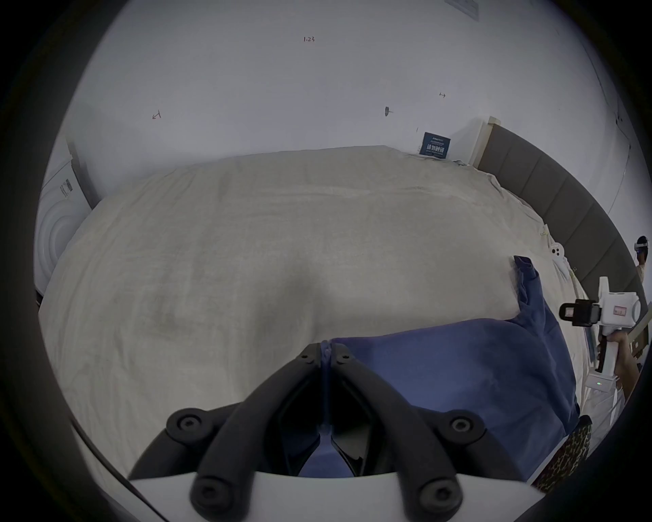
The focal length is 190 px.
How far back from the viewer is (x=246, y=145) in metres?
0.66

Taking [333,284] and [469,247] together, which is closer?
[333,284]

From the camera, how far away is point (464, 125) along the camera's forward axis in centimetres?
66.3

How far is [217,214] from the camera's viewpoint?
35.8 centimetres

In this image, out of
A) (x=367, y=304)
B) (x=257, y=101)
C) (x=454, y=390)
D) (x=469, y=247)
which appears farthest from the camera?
(x=257, y=101)

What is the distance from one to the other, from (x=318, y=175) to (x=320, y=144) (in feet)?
1.13

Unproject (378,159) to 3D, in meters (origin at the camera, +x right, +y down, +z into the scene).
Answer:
(0.187, -0.368, 0.617)

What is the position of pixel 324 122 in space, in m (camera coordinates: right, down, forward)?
(-0.007, -0.562, 0.645)

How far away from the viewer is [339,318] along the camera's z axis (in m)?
0.24

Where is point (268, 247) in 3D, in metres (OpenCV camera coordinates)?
(-0.095, -0.022, 0.306)

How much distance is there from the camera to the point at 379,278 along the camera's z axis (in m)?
0.28

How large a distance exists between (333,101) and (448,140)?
2.068 feet

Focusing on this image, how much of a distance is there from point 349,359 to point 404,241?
29.3 centimetres

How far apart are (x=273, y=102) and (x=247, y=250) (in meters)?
0.64

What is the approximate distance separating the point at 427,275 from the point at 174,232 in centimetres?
49.3

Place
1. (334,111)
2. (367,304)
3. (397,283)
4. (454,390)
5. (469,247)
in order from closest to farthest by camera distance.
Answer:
(454,390) < (367,304) < (397,283) < (469,247) < (334,111)

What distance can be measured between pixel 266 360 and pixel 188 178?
0.62 meters

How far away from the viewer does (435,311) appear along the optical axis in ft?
0.81

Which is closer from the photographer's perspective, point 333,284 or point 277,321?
point 277,321

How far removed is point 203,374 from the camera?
0.17 meters

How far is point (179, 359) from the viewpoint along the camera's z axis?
0.18m

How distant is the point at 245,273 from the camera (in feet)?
0.89

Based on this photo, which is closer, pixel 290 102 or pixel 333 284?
pixel 333 284
